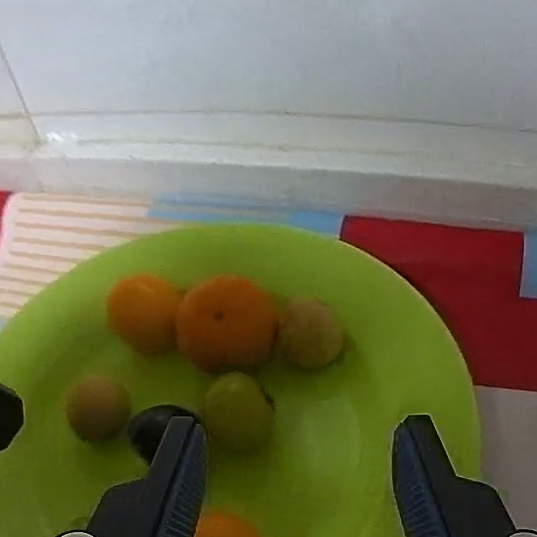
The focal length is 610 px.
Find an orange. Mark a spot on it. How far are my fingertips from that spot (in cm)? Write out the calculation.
Where the fingertips would meet: at (304, 436), depth ≈ 12.9 cm
Orange: at (227, 319), depth ≈ 23.0 cm
Forward = object depth - fingertip depth = 23.0 - 12.9 = 10.1 cm
Right of the fingertips ≈ -2.8 cm
Down from the fingertips ≈ -1.8 cm
Straight-line distance = √(forward² + right² + down²) = √(10.1² + (-2.8)² + (-1.8)²) = 10.6 cm
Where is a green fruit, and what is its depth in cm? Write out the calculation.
Location: (238, 412)
Opposite edges: (238, 372), (238, 450)
Size in the image = 450 - 372 = 78 px
Actual size ≈ 2.9 cm
Depth = focal length × actual size / size in the image = 610 × 2.9 / 78 = 22.7 cm
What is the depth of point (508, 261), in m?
0.26
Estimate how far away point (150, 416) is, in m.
0.21
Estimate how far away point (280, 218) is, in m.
0.29
